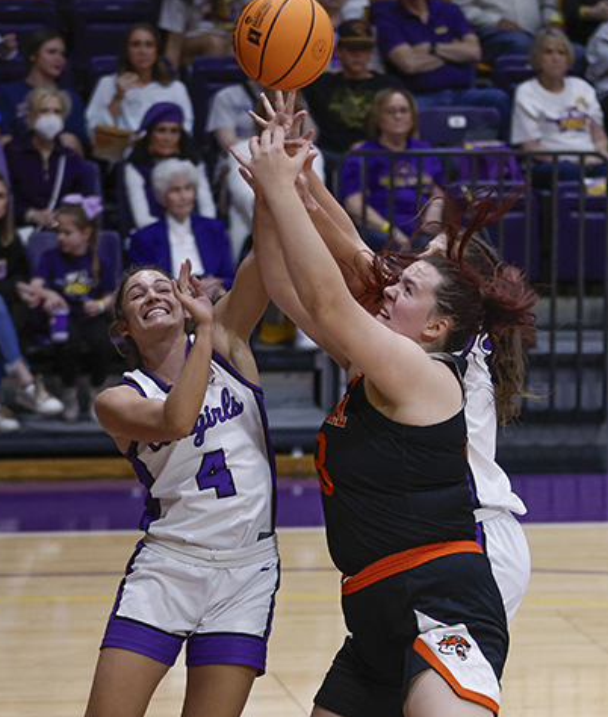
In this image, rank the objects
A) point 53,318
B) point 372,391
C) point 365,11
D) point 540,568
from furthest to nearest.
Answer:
point 365,11, point 53,318, point 540,568, point 372,391

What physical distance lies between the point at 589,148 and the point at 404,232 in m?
2.36

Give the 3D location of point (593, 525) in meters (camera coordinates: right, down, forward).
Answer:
(1.46, 0.84, 13.41)

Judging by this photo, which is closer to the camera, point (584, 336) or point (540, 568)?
point (540, 568)

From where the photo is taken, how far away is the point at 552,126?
17.4m

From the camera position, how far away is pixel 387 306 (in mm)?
5780

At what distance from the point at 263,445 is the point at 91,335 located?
8788 mm

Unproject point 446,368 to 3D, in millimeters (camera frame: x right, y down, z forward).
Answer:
(297, 20, 5547)

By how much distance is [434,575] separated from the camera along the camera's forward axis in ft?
17.9

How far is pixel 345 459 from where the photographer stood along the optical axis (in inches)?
218

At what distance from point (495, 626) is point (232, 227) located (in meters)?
10.8

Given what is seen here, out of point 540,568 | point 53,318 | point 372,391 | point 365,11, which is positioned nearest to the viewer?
point 372,391

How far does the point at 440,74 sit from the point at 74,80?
8.34 feet

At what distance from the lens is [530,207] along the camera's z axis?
50.7 ft

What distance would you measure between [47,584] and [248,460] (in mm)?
5303

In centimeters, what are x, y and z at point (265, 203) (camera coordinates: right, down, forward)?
(-8, -33, 560)

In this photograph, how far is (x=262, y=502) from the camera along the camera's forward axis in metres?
6.34

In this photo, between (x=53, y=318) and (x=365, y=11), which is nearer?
(x=53, y=318)

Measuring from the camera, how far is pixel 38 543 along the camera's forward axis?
1268 cm

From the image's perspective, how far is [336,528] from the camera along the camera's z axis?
5.63 meters

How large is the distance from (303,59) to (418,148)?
31.6 feet

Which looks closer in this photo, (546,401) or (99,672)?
(99,672)

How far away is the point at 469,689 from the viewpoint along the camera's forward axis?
16.9 ft
